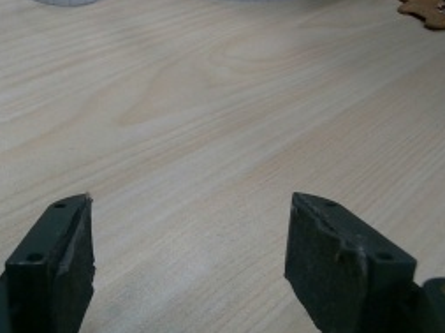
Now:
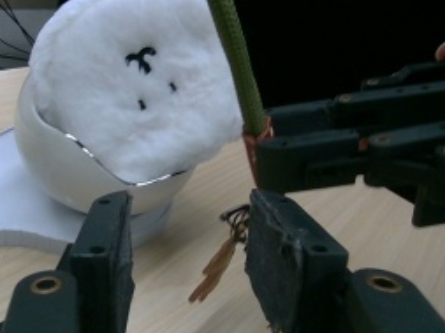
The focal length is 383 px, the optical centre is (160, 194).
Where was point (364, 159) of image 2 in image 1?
moved
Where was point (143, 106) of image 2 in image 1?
out of view
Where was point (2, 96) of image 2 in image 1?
out of view
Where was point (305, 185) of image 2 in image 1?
moved
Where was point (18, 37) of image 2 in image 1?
out of view
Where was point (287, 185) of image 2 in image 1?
moved
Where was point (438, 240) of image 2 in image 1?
out of view
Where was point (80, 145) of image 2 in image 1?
out of view
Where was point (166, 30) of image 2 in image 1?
out of view
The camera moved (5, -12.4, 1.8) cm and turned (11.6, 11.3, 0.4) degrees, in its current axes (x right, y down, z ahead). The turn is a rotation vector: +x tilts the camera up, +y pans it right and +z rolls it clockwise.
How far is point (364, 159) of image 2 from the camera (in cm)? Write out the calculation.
Match in image 1: it moved, so can't triangulate
Depth by eye ≈ 15.1 cm
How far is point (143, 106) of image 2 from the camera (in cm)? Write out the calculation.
Match in image 1: out of view, so can't triangulate
Depth by eye ≈ 25.6 cm
